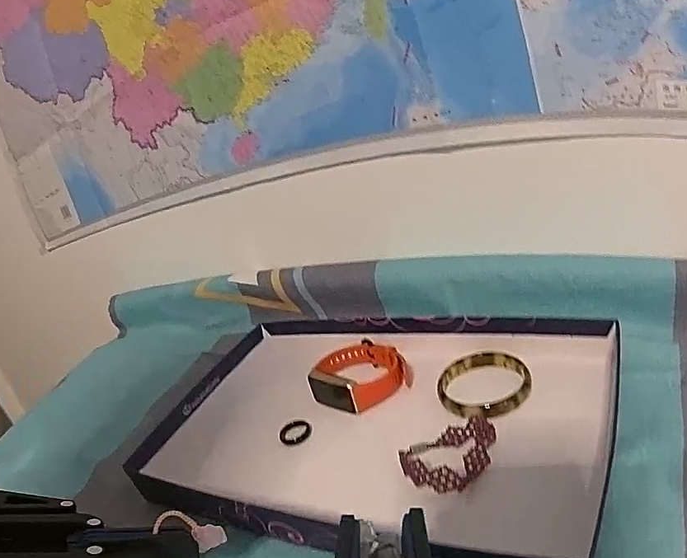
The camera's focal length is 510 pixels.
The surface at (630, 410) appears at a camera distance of 257mm.
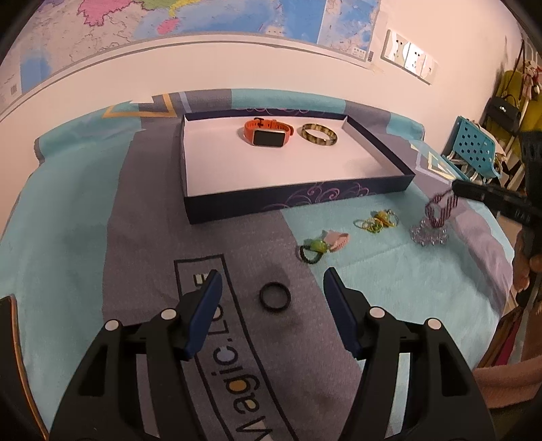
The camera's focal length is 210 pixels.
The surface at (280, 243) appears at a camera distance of 174mm.
